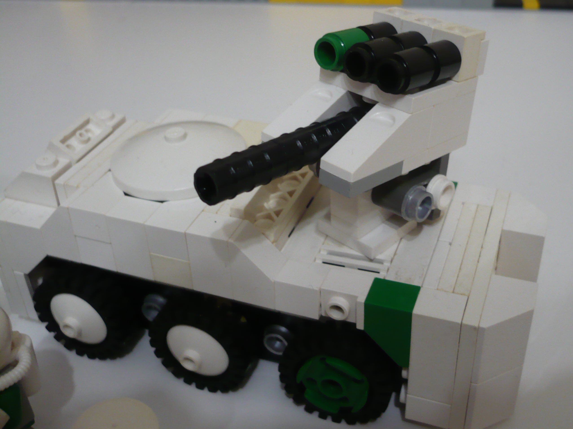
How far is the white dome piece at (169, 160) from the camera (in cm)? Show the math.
Endpoints: (111, 159), (245, 147)
Physical span ≈ 3.2 cm
Apparent span = √((245 - 111)² + (159 - 147)²) = 135 px
Focal length ≈ 700 px
Distance from the camera = focal length · physical span / apparent span = 700 · 3.2 / 135 = 16.6 cm
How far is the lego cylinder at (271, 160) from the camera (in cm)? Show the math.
Endpoints: (193, 177), (371, 107)
Physical span ≈ 3.6 cm
Apparent span = √((371 - 193)² + (177 - 107)²) = 191 px
Distance from the camera = focal length · physical span / apparent span = 700 · 3.6 / 191 = 13.2 cm
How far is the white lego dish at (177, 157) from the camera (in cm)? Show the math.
Endpoints: (110, 162), (245, 147)
Physical span ≈ 3.2 cm
Apparent span = √((245 - 110)² + (162 - 147)²) = 136 px
Distance from the camera = focal length · physical span / apparent span = 700 · 3.2 / 136 = 16.5 cm
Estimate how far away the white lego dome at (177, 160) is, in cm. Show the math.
Endpoints: (110, 160), (246, 147)
Physical span ≈ 3.2 cm
Apparent span = √((246 - 110)² + (160 - 147)²) = 137 px
Distance from the camera = focal length · physical span / apparent span = 700 · 3.2 / 137 = 16.4 cm
